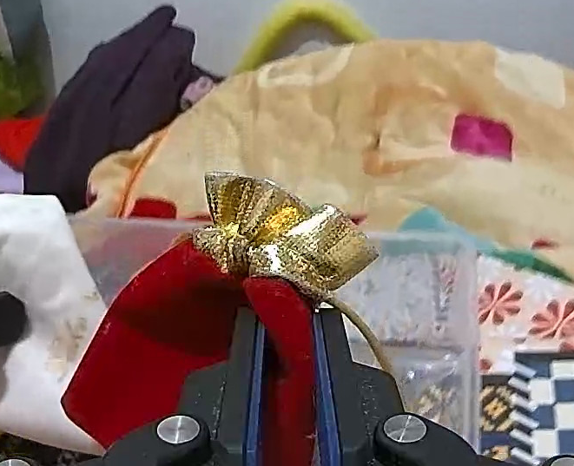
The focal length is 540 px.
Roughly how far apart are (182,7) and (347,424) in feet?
5.36

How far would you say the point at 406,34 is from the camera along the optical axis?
1.44 meters

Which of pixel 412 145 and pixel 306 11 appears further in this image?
pixel 306 11

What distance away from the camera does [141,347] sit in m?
0.14

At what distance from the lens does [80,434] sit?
0.17 meters

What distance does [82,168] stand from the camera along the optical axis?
2.670ft

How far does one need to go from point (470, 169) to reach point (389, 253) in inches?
15.76

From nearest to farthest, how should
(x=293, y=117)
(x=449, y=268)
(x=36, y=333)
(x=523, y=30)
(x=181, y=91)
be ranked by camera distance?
(x=36, y=333) → (x=449, y=268) → (x=293, y=117) → (x=181, y=91) → (x=523, y=30)

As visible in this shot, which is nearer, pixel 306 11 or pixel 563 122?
pixel 563 122

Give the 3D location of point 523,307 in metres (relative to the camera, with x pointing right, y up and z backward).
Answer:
(0.162, -0.053, -0.342)

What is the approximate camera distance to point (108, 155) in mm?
803

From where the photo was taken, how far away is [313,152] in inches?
28.47

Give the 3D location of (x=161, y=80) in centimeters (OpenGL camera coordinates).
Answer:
(-21.7, 26.3, -88.9)

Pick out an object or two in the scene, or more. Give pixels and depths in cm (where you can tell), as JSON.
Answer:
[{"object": "bin", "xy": [434, 298]}, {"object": "white pouch", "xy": [18, 246], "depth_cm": 18.3}, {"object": "red velvet pouch", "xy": [192, 315], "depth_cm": 13.2}]

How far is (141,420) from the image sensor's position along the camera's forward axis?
0.443 ft

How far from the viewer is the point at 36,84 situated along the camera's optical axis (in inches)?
66.12

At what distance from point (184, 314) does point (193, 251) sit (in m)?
0.02

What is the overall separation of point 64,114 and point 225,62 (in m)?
0.82
